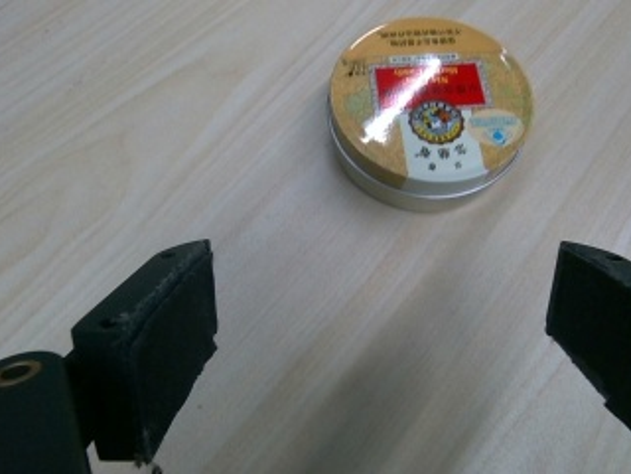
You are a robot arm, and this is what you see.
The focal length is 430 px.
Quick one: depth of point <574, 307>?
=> 8.4 cm
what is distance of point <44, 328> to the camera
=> 14.5 cm
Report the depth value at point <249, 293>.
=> 14.6 cm
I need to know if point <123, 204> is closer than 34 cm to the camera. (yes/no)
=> yes
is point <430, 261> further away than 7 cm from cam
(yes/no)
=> yes
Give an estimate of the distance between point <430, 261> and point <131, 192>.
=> 11.2 cm
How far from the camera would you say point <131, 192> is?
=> 16.2 cm
